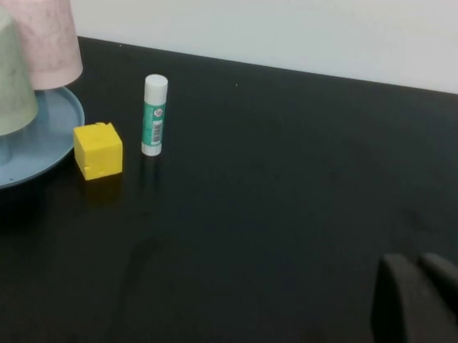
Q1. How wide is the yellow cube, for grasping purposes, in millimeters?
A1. 37 millimetres

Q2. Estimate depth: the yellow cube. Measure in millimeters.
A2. 369 millimetres

